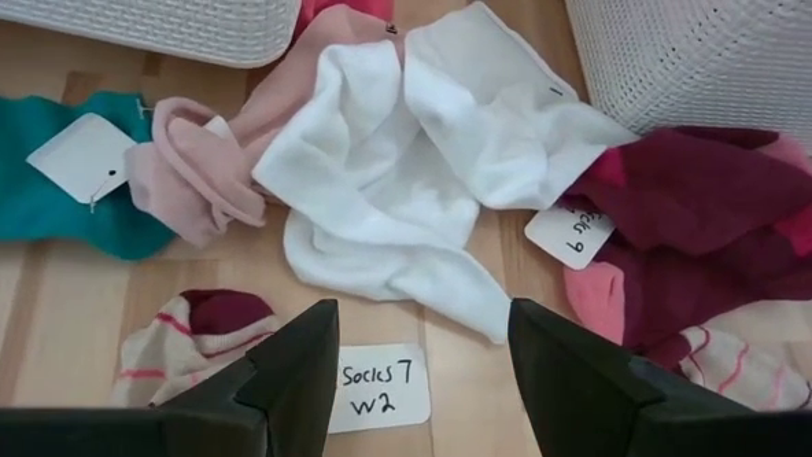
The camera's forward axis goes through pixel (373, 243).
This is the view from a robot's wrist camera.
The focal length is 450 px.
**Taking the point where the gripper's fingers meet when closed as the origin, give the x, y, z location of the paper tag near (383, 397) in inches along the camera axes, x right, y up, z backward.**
(-0.3, -1.9, -3.4)

